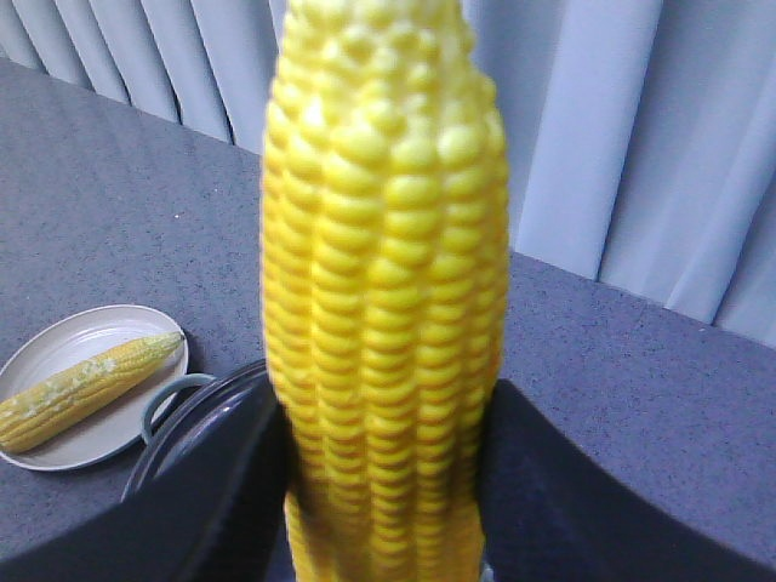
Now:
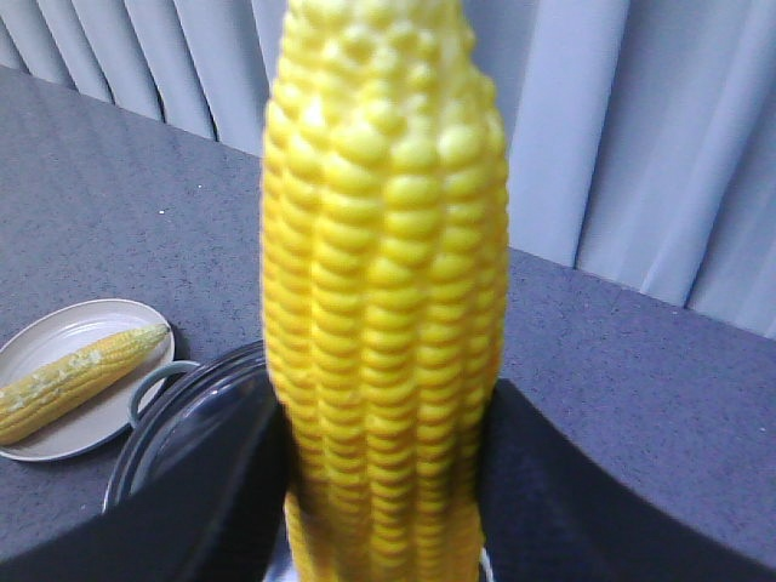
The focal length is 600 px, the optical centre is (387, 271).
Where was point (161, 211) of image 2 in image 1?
[177, 215]
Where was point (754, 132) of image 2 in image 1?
out of view
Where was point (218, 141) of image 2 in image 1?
[235, 144]
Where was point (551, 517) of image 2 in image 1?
on the gripper
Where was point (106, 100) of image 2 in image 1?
[123, 101]
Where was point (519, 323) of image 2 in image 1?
[540, 337]
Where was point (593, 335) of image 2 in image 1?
[617, 351]
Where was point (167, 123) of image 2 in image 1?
[184, 125]
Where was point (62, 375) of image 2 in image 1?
[75, 383]
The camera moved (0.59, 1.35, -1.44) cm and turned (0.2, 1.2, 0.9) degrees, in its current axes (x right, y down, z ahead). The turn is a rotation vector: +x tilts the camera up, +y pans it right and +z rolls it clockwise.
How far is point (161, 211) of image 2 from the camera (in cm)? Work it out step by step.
In image 1: (177, 215)
Lens distortion: small
With the camera's turn undone = (177, 215) rotated by (-0.2, -1.2, -0.9) degrees = (162, 220)
Parallax in y = 220 − 211 = 9 px, too small to triangulate
Depth by eye ≈ 80.3 cm
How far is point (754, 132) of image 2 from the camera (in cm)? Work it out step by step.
In image 1: out of view, so can't triangulate
Depth by eye ≈ 50.3 cm
